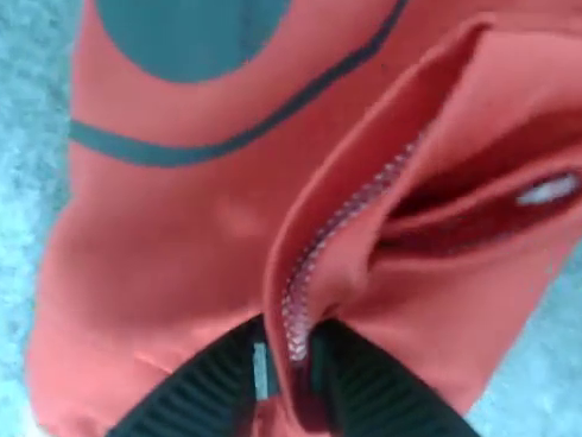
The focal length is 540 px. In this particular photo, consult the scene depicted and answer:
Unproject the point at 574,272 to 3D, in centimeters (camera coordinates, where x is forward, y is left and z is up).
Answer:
(13.1, -7.1, -1.4)

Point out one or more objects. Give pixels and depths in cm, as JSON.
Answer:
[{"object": "dark printed emblem", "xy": [196, 24], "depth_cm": 10.5}]

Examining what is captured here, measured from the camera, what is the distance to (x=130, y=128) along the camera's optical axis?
114 millimetres

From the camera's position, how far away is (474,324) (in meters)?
0.129

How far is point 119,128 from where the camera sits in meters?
0.114

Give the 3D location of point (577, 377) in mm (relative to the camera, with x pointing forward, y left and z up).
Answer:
(143, -79, -44)

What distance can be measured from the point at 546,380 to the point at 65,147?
13.6cm

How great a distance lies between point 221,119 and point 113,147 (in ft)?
0.078

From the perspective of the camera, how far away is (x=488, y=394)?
146 millimetres

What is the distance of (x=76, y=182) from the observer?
4.76 inches

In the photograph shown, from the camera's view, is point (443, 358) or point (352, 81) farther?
point (443, 358)

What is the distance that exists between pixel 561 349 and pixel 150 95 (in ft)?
0.396

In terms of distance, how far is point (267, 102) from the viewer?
11.2 cm

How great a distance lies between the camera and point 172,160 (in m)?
0.117

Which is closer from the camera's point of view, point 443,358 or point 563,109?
point 563,109

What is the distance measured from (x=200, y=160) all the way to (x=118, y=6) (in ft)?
0.108

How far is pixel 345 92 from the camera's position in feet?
0.367
